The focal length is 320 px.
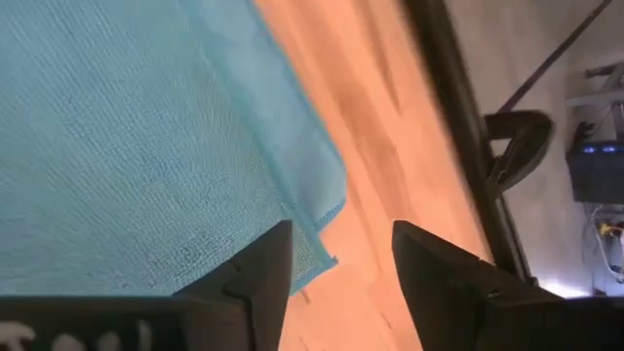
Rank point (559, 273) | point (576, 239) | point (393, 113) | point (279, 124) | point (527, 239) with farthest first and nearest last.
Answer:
point (576, 239)
point (559, 273)
point (527, 239)
point (393, 113)
point (279, 124)

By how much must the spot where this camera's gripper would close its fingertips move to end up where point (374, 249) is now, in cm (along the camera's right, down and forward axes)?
(3.0, 3.0, 10.3)

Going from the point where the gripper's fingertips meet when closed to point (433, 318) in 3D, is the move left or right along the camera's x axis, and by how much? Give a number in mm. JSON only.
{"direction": "right", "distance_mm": 19}

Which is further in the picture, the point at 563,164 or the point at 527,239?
the point at 563,164

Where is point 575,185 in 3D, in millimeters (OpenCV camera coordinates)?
(2178, 76, 2604)

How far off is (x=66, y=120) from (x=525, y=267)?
35.8 centimetres

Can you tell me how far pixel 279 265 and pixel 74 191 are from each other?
0.312ft

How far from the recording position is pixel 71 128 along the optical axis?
0.396ft

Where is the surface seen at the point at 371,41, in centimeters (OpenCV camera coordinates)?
(3.8, -9.0, 20.9)

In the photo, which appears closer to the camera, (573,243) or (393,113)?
(393,113)

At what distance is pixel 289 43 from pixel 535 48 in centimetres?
276.2

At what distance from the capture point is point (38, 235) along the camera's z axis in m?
0.115

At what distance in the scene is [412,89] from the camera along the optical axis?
0.233 meters

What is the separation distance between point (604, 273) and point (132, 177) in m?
4.144

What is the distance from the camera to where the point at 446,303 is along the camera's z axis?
0.072m

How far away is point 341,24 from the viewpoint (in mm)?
195

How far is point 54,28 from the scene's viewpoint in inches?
4.61

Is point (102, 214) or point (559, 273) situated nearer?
point (102, 214)

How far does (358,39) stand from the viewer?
20.3 cm

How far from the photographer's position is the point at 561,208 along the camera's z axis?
8.257 ft

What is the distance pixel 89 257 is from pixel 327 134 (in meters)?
0.130

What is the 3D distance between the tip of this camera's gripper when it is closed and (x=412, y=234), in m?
0.025

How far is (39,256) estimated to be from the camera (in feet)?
0.379

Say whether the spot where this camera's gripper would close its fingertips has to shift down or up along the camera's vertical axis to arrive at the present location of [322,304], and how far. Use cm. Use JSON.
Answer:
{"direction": "down", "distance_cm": 5.8}

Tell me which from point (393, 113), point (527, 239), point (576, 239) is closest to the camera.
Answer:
point (393, 113)

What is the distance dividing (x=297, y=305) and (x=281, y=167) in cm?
7.9

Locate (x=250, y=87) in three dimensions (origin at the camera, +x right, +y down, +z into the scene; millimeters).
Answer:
(-33, -46, 162)
